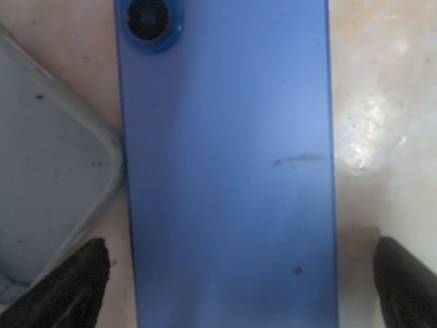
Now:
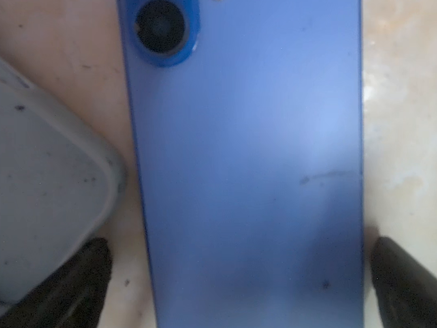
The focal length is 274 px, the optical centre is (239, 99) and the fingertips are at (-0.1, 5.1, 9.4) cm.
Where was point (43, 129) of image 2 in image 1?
[56, 115]
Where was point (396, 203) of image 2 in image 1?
[373, 191]
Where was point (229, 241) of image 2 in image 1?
[206, 223]
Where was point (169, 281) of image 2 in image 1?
[151, 262]
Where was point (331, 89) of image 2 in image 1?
[302, 77]
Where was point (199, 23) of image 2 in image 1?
[182, 15]
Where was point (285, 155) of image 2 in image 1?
[259, 139]
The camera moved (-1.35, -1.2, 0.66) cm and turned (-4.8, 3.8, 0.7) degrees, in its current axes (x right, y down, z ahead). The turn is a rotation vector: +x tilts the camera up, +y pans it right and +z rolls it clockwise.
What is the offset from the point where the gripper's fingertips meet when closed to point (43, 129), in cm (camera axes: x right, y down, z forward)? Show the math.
Same point in image 1: (56, 115)
Lens distortion: small
Without the rotation = (56, 115) rotated by (4.8, -3.8, -0.7) degrees = (29, 95)
Disparity in y = 95 − 129 = -34 px
Pixels from centre = 95 − 99 = -4 px
Depth = (focal length × move down − pixels from centre × move ahead) ÷ disparity = (274 × (-1.2) − (-4) × 0.66) ÷ (-34) = (-328.8 − (-2.64)) ÷ (-34) = -326.16 ÷ (-34) = 9.6 cm
Right of the camera = (x − centre x) × depth ÷ focal length = (43 − 239) × 9.6 ÷ 274 = -6.9 cm
Down from the camera = (y − centre y) × depth ÷ focal length = (129 − 99) × 9.6 ÷ 274 = 1.1 cm
Offset = (right, down, depth) − fingertips = (-6.9, 1.1, 9.6) − (-0.1, 5.1, 9.4) = (-6.8, -4.0, 0.2) cm
Is that point where the fingertips would close? no
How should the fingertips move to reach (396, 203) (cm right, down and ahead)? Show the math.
Same point in image 1: (373, 191)
Lens distortion: small
Without the rotation = (373, 191) rotated by (4.8, -3.8, -0.7) degrees = (349, 162)
Disparity in x = 349 − 396 = -47 px
Pixels from centre = 349 − 239 = 110 px
Depth = (focal length × move right − pixels from centre × move ahead) ÷ disparity = (274 × (-1.35) − 110 × 0.66) ÷ (-47) = (-369.9 − 72.6) ÷ (-47) = -442.5 ÷ (-47) = 9.4 cm
Right of the camera ≈ 5.4 cm
Down from the camera ≈ 3.3 cm
Offset = (right, down, depth) − fingertips = (5.4, 3.3, 9.4) − (-0.1, 5.1, 9.4) = (5.5, -1.8, 0.0) cm
Is that point where the fingertips would close? no
